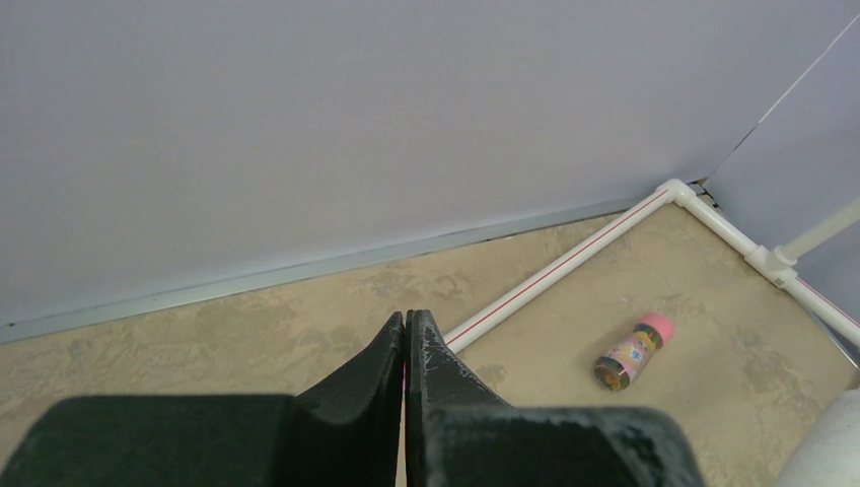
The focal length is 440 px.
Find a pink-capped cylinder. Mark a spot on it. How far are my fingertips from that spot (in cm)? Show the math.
Where the fingertips would meet: at (413, 321), depth ~ 14.8 cm
Pink-capped cylinder: at (622, 362), depth ~ 50.8 cm
Ahead = object depth - fingertip depth = 50.8 - 14.8 = 36.0 cm
Right of the fingertips ~ 22.5 cm
Down from the fingertips ~ 10.9 cm
Distance = sqrt(ahead**2 + right**2 + down**2) = sqrt(36.0**2 + 22.5**2 + 10.9**2) = 43.8 cm
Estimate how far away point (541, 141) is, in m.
0.555
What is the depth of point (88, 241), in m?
0.427
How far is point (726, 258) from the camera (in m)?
0.694
